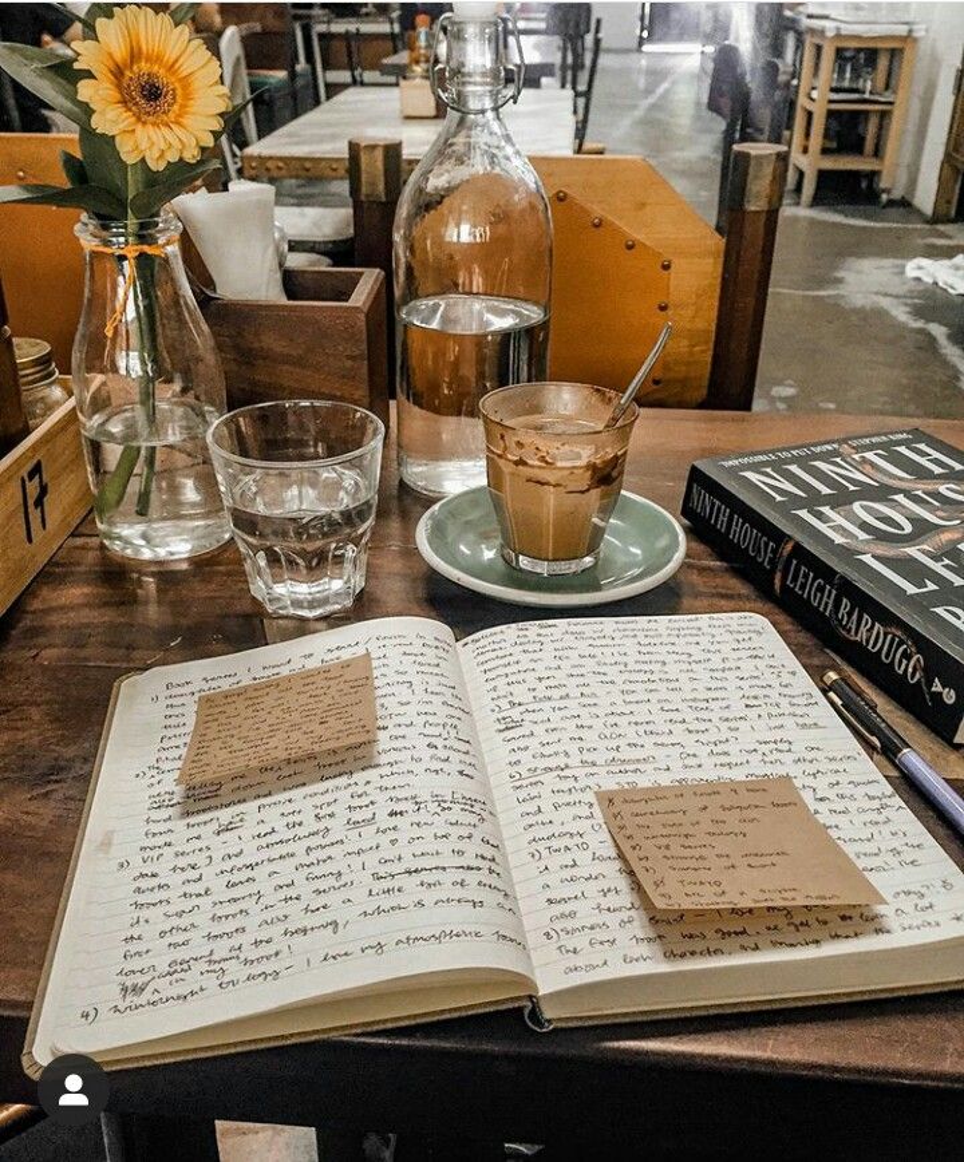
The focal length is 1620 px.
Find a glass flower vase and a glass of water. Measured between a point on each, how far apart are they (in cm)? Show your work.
Glass flower vase: at (147, 394), depth ≈ 73.6 cm
Glass of water: at (301, 500), depth ≈ 71.7 cm
Offset in the image plane ≈ 8.7 cm
Depth offset = 73.6 - 71.7 = 1.9 cm
Distance = √(offset in the image plane² + depth offset²) = √(8.7² + 1.9²) = 8.9 cm
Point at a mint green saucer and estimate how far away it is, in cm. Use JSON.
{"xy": [611, 578], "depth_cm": 72.9}
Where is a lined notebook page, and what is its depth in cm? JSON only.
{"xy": [280, 856], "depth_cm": 56.5}
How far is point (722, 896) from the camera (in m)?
0.545
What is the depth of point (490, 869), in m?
0.559
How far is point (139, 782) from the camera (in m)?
0.601
